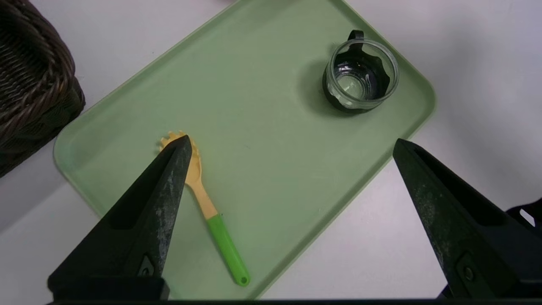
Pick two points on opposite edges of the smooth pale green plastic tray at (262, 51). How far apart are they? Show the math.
Actual size ≈ 27.3 cm
Edge pixels: (173, 47), (329, 224)
Size in pixels = √((329 - 173)² + (224 - 47)²) = 236 px
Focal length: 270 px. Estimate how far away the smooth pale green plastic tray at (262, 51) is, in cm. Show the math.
Depth = focal length × actual size / size in pixels = 270 × 27.3 / 236 = 31.2 cm
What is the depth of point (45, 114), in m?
0.238
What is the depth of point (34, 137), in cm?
26.0
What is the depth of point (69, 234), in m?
0.278
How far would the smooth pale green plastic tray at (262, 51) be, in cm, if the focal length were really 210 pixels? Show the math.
Depth = focal length × actual size / size in pixels = 210 × 27.3 / 236 = 24.3 cm
